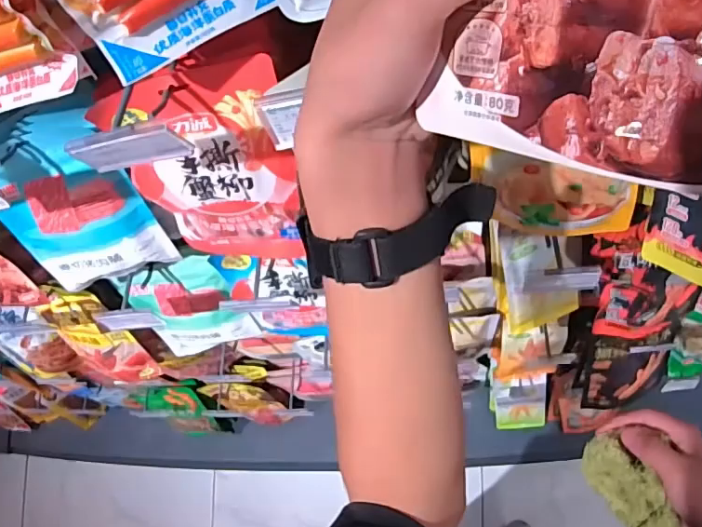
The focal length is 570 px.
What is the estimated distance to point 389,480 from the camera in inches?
12.24

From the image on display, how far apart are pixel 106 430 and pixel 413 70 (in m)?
1.742

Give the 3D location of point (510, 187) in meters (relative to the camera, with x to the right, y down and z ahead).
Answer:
(0.154, -0.074, 0.536)

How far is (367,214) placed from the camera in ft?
0.820

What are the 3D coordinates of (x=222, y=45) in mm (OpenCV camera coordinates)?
(-107, -187, 457)

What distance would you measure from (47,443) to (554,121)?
1980mm

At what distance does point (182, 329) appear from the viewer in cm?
88.0

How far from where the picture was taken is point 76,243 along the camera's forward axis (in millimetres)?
600

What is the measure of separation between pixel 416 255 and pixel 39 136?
0.415 meters

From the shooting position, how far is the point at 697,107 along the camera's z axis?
14.6cm

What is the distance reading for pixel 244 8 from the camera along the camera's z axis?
374mm

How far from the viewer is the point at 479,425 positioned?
1.398m

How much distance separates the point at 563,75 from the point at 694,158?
1.94 inches

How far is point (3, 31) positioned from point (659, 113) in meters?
0.417

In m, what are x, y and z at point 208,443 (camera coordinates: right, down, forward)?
(-0.420, 0.534, 1.605)

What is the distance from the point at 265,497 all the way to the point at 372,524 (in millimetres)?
1461

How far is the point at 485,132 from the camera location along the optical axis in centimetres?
19.8

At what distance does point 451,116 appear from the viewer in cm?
21.0
